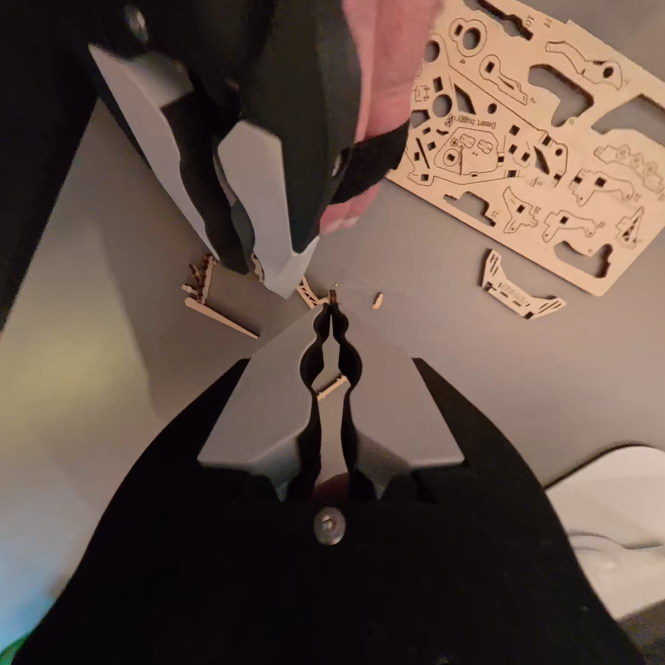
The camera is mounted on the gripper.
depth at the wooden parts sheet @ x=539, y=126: 14.0 cm
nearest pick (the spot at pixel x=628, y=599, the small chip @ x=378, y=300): the small chip @ x=378, y=300
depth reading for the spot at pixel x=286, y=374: 8.8 cm
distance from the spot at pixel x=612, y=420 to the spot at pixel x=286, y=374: 24.1 cm
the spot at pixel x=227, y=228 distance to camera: 13.8 cm
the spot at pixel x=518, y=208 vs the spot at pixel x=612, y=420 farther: the spot at pixel x=612, y=420
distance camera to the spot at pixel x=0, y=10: 14.0 cm
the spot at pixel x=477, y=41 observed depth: 13.3 cm
